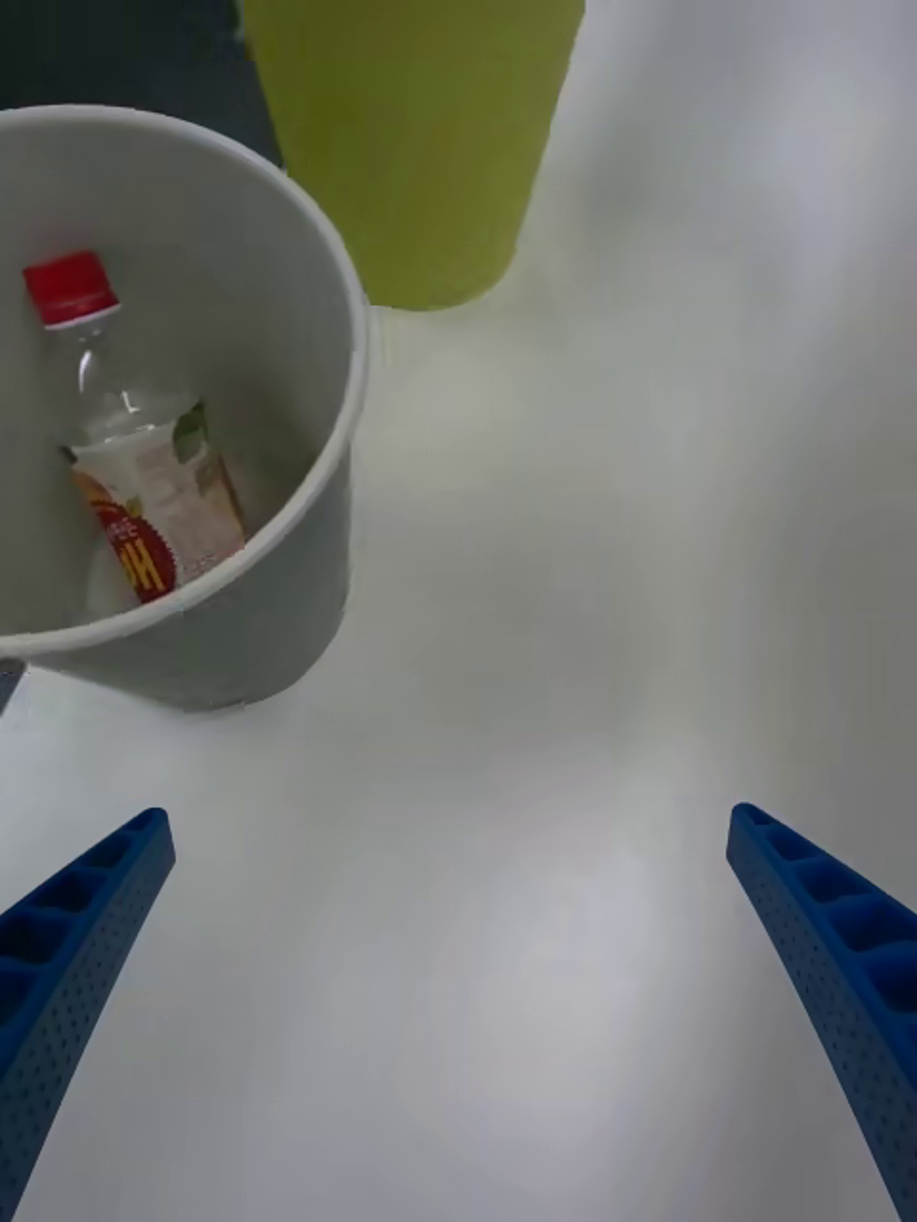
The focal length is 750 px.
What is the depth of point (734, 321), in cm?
54.3
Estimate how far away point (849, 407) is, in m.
0.52
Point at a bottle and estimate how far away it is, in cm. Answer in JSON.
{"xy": [151, 464], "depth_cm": 32.7}
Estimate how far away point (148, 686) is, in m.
0.30
